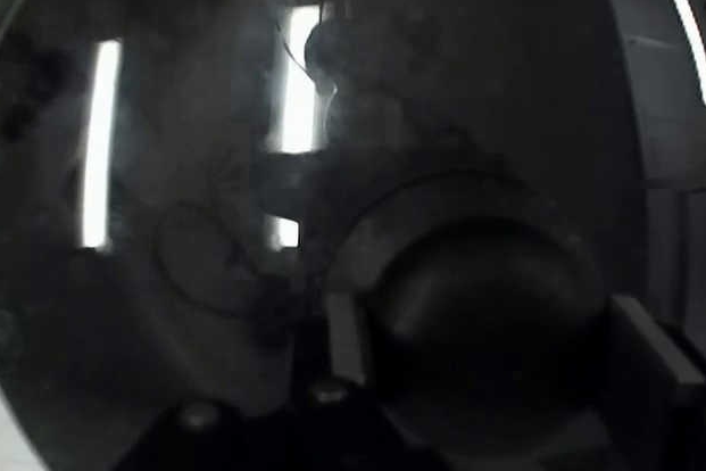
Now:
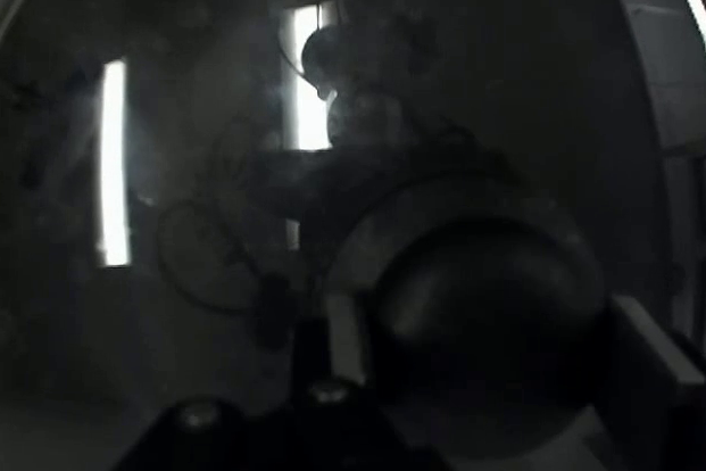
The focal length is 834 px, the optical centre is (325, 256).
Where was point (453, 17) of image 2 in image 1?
moved
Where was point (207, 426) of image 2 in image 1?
on the gripper
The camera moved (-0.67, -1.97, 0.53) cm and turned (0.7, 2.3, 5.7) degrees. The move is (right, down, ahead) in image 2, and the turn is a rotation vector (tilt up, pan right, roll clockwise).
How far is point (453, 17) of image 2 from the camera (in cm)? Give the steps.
In image 1: it moved, so can't triangulate
Depth by eye ~ 18.9 cm
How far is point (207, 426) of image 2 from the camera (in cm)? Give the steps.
In image 1: it moves with the camera, so can't triangulate
Depth by eye ~ 11.3 cm
